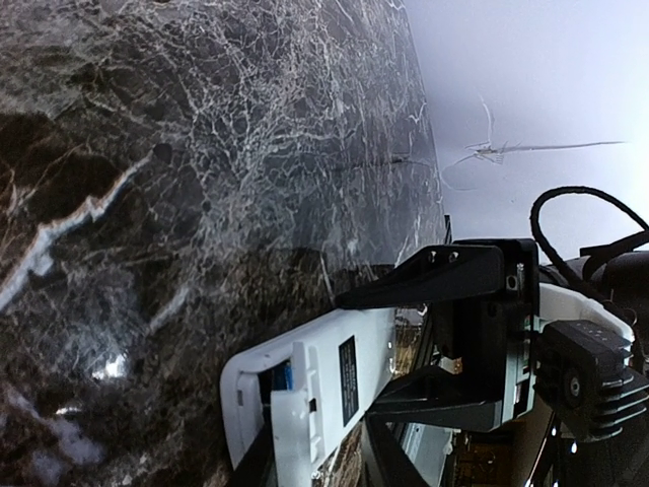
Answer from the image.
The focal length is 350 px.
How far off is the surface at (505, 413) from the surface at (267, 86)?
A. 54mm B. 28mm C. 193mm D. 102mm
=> C
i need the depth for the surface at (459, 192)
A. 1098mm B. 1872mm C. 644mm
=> C
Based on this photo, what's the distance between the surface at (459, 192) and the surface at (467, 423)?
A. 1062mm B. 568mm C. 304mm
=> B
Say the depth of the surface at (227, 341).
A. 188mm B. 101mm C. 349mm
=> B
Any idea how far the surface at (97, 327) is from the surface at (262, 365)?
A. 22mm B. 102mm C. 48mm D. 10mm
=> C
